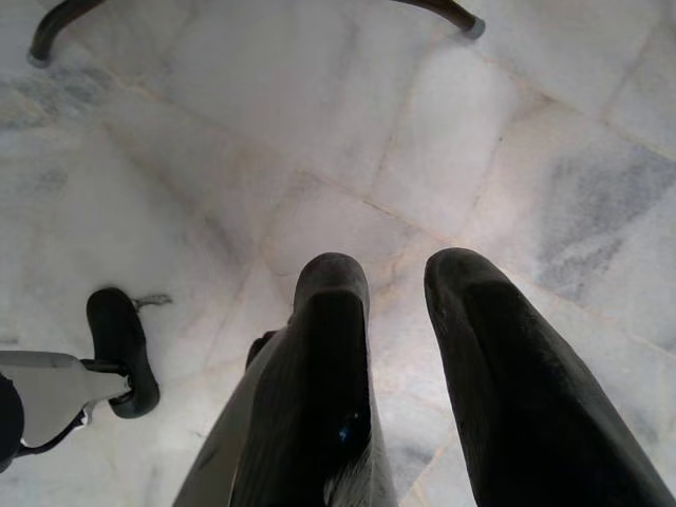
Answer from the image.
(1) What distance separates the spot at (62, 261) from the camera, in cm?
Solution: 64.0 cm
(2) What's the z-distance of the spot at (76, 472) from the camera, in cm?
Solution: 66.2 cm
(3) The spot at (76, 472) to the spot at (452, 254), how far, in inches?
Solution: 31.1 in
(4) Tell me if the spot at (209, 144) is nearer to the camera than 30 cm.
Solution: nope
